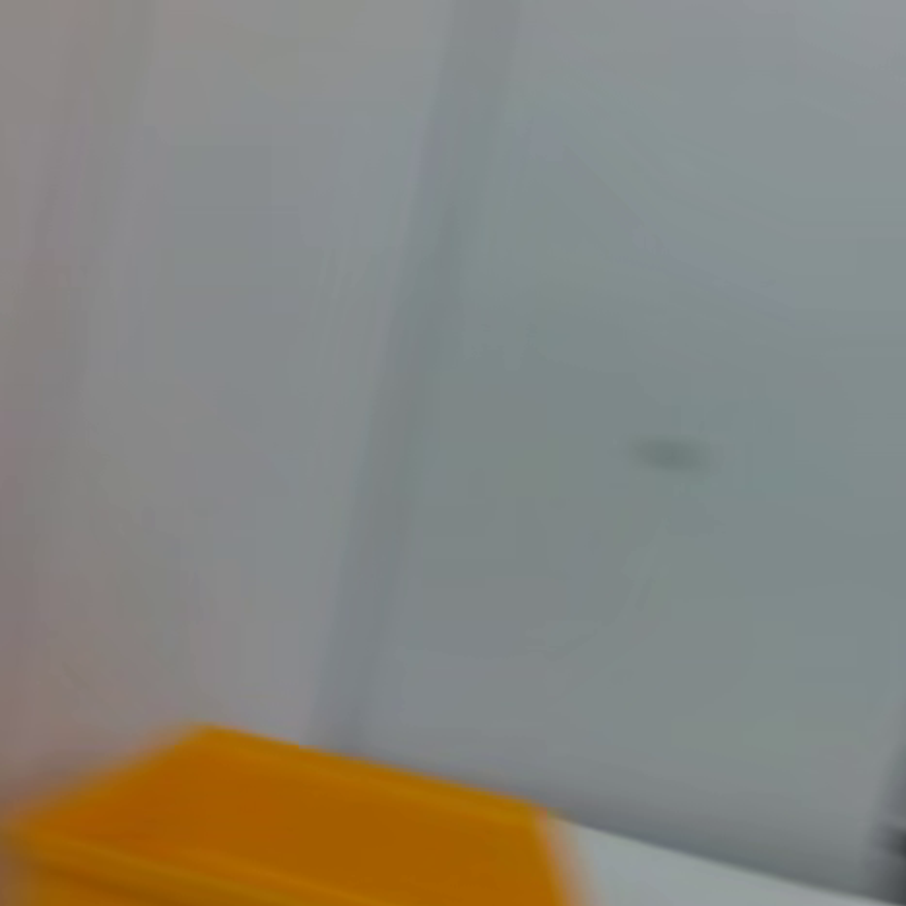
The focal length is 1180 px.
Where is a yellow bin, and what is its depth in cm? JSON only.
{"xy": [231, 833], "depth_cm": 57.0}
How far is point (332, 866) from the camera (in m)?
0.556
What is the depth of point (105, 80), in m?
0.442
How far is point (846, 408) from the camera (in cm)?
74.9
